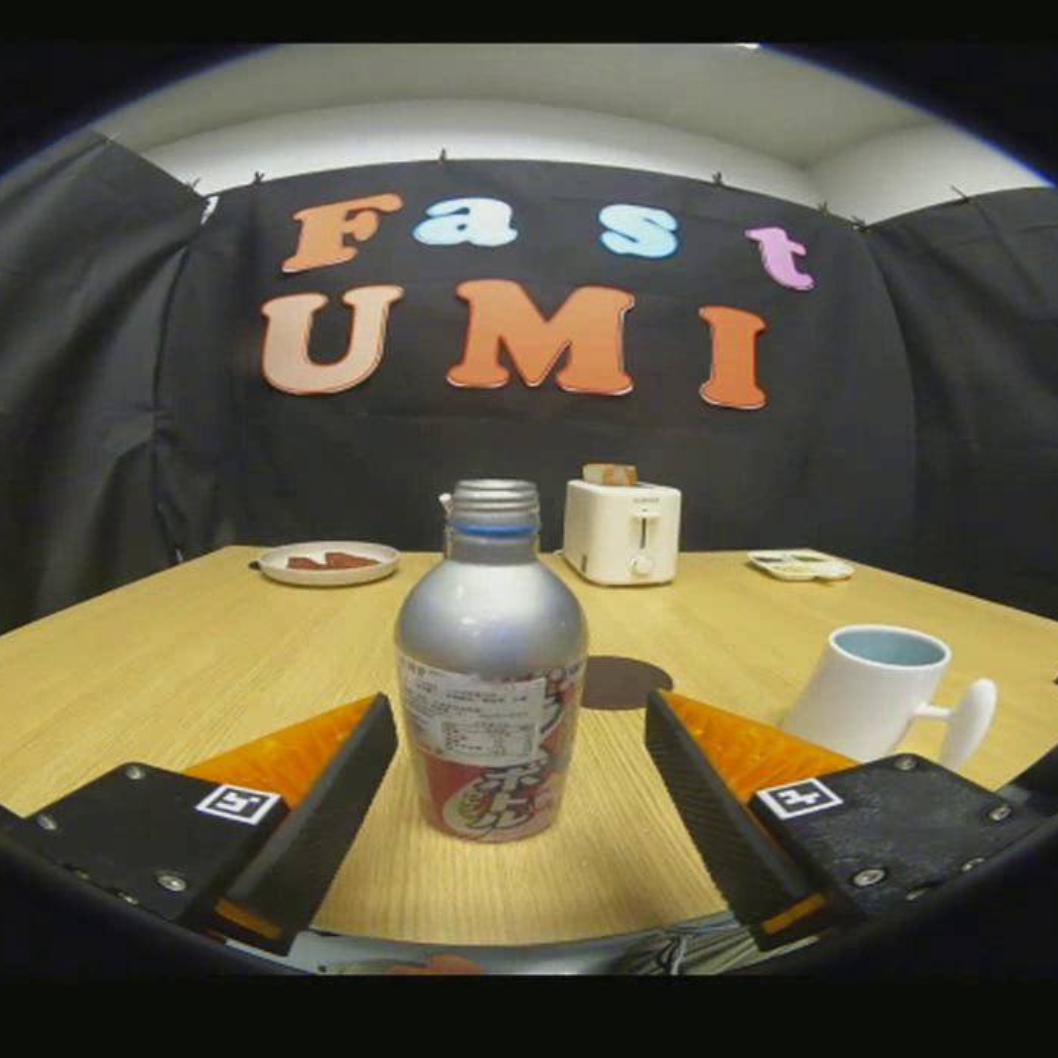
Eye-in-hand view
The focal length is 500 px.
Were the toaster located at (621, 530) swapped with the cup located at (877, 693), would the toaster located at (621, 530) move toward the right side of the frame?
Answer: yes
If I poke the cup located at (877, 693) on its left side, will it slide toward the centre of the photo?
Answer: no
